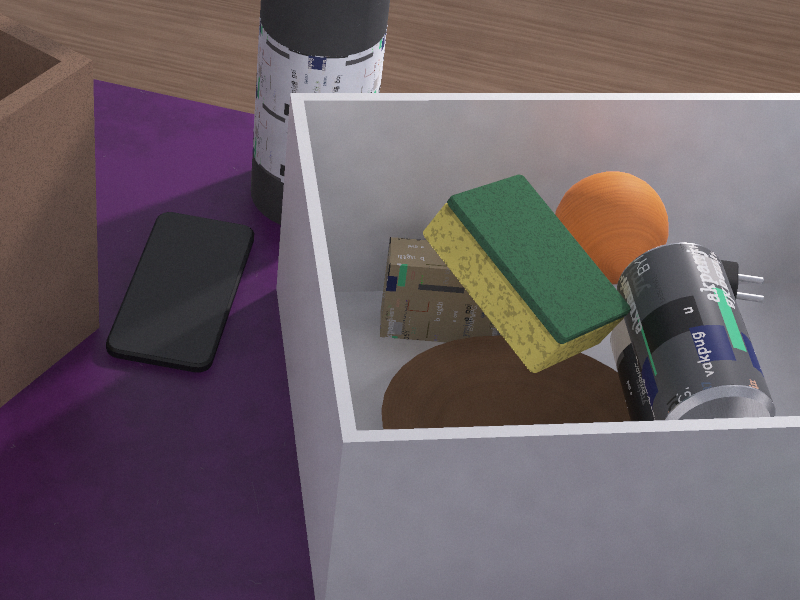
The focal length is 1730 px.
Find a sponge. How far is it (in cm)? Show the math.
Location: (526, 271)
Edge pixels: (462, 192), (587, 348)
Span in the image = sqrt((587 - 462)**2 + (348 - 192)**2) = 200 px
Physical span ~ 11.7 cm
Distance = focal length * physical span / span in the image = 1730 * 11.7 / 200 = 101.2 cm
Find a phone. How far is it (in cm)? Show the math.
Location: (181, 292)
Edge pixels: (133, 275), (230, 308)
Span in the image = sqrt((230 - 133)**2 + (308 - 275)**2) = 102 px
Physical span ~ 7.4 cm
Distance = focal length * physical span / span in the image = 1730 * 7.4 / 102 = 125.5 cm
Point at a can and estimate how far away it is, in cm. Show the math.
Location: (691, 337)
Edge pixels: (636, 358), (743, 322)
Span in the image = sqrt((743 - 636)**2 + (358 - 322)**2) = 113 px
Physical span ~ 6.5 cm
Distance = focal length * physical span / span in the image = 1730 * 6.5 / 113 = 99.5 cm
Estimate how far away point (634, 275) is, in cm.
103.0
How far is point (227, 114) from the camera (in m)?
1.362
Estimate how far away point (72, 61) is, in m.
1.023
